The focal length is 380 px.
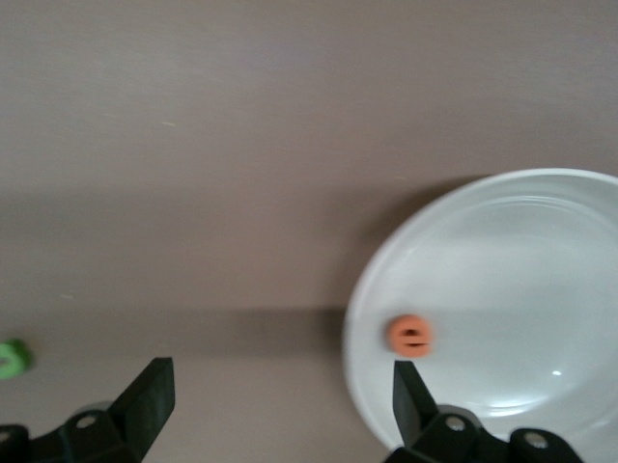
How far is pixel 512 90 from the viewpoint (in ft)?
0.649

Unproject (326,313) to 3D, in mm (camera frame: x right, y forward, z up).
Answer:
(10, 235, -51)

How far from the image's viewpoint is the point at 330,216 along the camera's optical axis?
8.64 inches

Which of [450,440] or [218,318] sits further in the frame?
[218,318]

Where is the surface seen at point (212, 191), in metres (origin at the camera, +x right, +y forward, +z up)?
(-0.058, 0.219, 0.024)

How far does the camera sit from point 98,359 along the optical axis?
0.825ft

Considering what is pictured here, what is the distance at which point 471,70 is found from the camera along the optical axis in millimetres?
197

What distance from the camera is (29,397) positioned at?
26.2 centimetres

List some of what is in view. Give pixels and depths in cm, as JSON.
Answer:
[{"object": "beige plate", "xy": [521, 289], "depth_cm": 21.9}]

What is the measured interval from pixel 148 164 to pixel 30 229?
90mm

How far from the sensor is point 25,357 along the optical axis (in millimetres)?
251

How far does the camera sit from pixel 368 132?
0.679 ft

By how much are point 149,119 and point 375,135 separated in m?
0.128

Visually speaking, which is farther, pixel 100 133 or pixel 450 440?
pixel 100 133

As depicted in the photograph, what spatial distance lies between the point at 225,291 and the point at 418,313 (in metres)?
0.119

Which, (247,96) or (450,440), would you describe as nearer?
(450,440)

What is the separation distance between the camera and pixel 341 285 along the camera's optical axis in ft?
0.754

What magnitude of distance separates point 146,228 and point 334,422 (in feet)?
0.585
